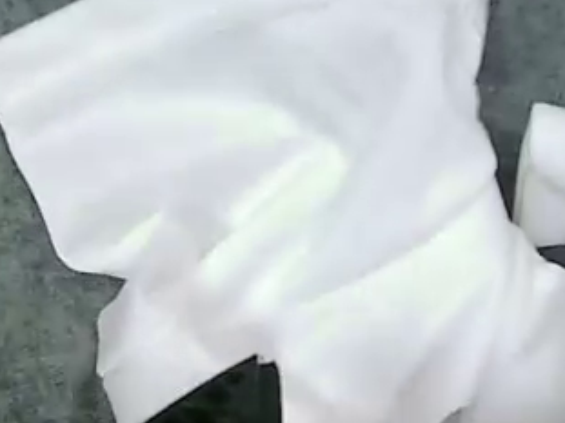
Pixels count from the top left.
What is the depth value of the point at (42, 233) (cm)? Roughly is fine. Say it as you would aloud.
nineteen centimetres

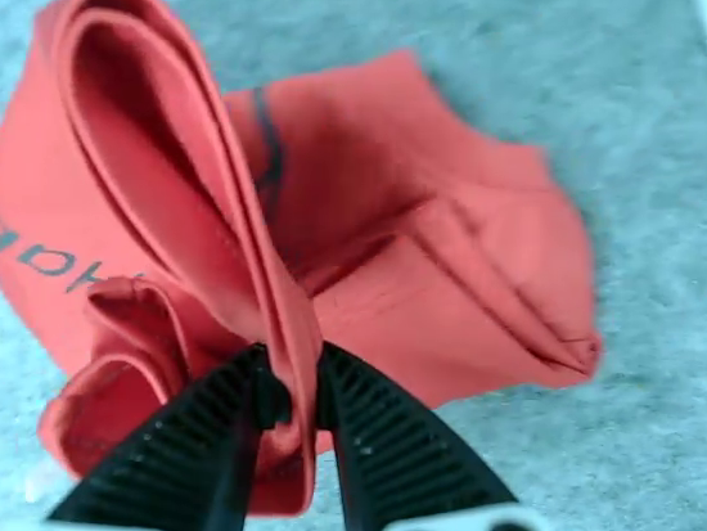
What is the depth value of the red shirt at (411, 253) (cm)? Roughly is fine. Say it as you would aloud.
twenty centimetres

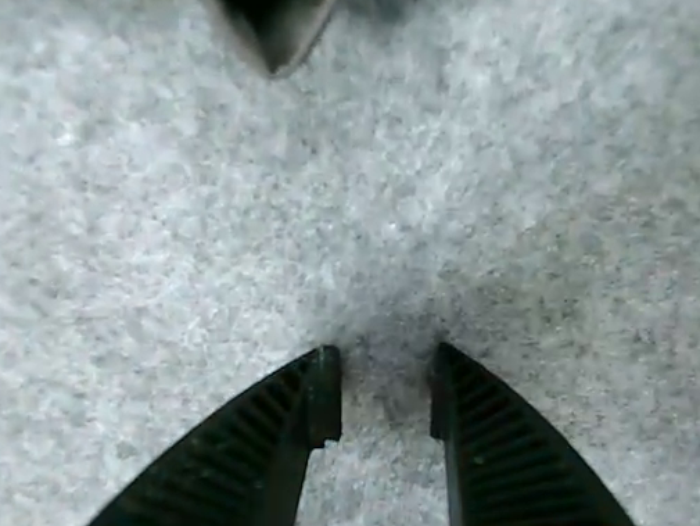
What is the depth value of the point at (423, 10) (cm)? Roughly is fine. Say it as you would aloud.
ten centimetres

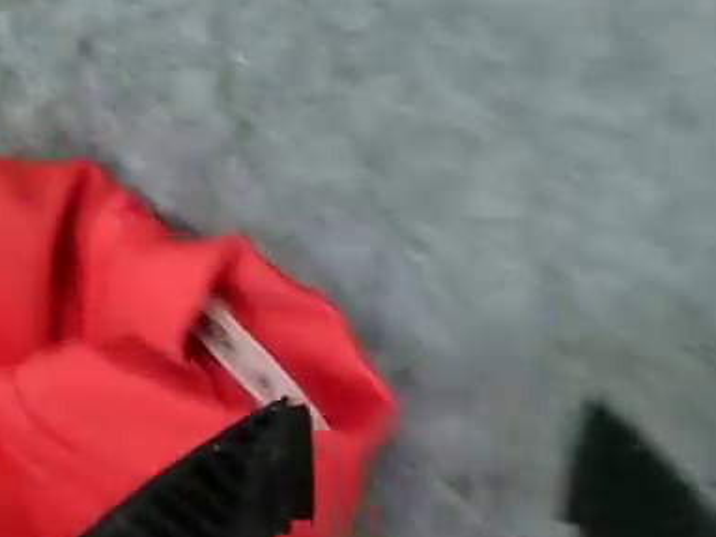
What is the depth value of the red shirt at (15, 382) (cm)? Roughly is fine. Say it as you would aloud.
sixteen centimetres

